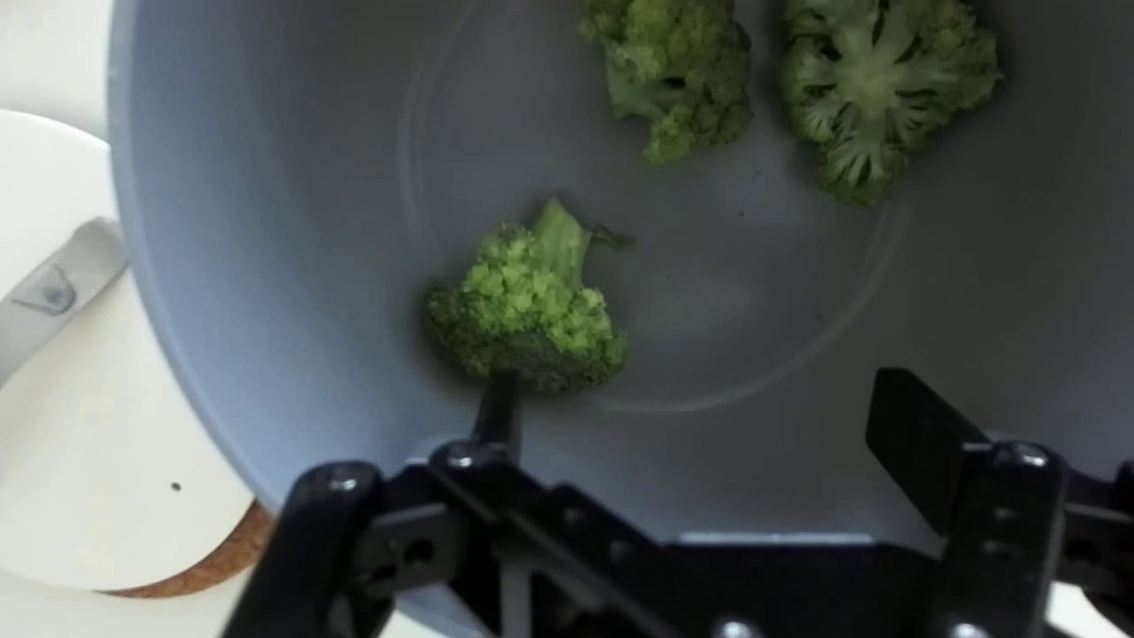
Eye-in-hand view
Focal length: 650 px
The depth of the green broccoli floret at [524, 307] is 17.9 centimeters.
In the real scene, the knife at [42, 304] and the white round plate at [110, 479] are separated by 7.9 centimeters, point to point.
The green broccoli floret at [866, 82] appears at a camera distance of 17.9 centimeters.
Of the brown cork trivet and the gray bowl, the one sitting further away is the brown cork trivet.
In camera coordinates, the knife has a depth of 23.6 centimeters.
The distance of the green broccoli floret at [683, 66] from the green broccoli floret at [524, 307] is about 7.7 centimeters.
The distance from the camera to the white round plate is 26.8 centimeters.
